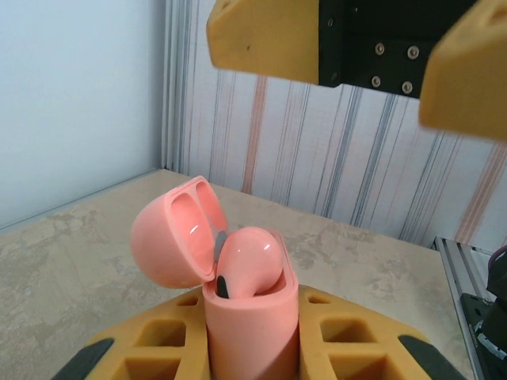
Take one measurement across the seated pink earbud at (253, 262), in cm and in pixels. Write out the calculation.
Real span ≈ 1.4 cm
Edges: (218, 262), (281, 262)
Apparent span = 281 − 218 = 63 px
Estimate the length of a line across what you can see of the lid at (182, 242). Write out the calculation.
Real span ≈ 2.3 cm
Edges: (159, 196), (203, 283)
Apparent span = √((203 − 159)² + (283 − 196)²) = 97 px
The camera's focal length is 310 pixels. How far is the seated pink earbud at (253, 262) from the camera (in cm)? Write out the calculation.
Distance = focal length × real span ÷ apparent span = 310 × 1.4 ÷ 63 = 6.9 cm
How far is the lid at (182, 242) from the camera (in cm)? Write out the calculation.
Distance = focal length × real span ÷ apparent span = 310 × 2.3 ÷ 97 = 7.4 cm
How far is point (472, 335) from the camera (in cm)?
42.7
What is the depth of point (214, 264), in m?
0.075
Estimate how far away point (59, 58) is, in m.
0.608
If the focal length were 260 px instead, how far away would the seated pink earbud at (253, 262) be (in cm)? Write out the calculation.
Distance = focal length × real span ÷ apparent span = 260 × 1.4 ÷ 63 = 5.8 cm
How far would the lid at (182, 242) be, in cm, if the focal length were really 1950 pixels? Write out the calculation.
Distance = focal length × real span ÷ apparent span = 1950 × 2.3 ÷ 97 = 46.2 cm
